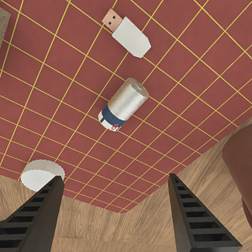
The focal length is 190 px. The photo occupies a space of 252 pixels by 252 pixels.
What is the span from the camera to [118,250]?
8.153 ft

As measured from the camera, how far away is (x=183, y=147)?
23.5 cm

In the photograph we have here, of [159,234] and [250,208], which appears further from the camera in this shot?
[159,234]

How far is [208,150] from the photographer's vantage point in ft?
0.783

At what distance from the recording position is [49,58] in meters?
0.171

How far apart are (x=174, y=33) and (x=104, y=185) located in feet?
0.736

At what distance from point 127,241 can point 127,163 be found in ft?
0.845

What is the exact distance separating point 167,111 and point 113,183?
0.144 metres

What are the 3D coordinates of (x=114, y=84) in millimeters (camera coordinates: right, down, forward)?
(-11, -41, 185)

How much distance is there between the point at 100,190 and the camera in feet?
0.963

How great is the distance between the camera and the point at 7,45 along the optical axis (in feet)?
0.543

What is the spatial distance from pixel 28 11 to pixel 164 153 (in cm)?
20.1

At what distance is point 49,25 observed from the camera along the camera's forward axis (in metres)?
0.155

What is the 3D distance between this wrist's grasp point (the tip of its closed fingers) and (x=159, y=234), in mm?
347

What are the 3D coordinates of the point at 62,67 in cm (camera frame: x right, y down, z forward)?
(-5.8, -5.4, 17.6)

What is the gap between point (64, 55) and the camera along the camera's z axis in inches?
6.68

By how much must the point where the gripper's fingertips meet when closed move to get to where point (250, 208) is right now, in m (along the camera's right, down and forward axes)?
(0.133, 0.053, 0.072)

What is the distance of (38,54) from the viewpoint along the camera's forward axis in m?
0.170

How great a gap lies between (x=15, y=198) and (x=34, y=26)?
269 mm

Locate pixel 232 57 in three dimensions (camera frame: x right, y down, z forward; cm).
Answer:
(9.7, -6.3, 16.5)

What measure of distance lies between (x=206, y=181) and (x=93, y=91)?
0.711ft
